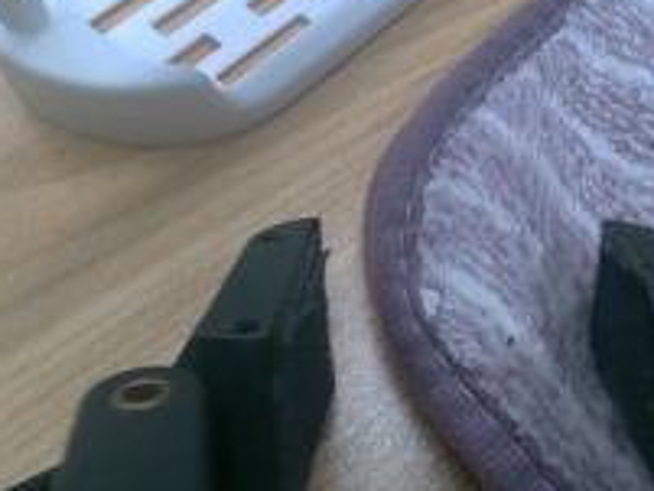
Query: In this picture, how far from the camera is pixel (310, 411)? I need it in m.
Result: 0.086 m.
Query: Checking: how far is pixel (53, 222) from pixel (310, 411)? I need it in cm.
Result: 6.2 cm.
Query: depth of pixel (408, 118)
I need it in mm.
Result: 119 mm.
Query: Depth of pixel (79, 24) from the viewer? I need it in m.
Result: 0.123 m.
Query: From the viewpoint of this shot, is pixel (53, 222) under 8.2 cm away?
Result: No.
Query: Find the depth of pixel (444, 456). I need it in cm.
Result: 10.2 cm.
